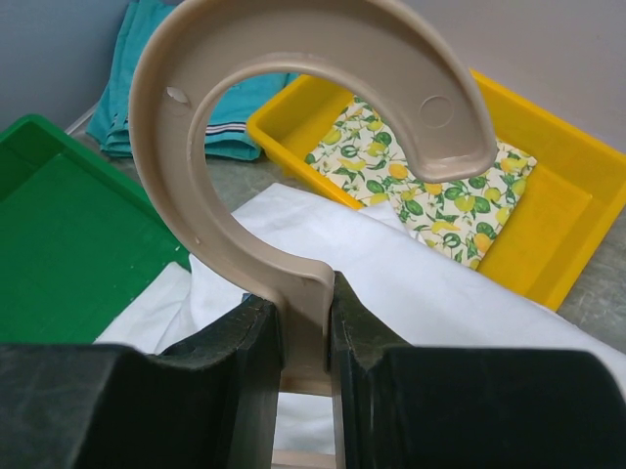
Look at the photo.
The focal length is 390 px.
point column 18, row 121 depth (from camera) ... 44.8 centimetres
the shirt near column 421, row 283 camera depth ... 30.1 centimetres
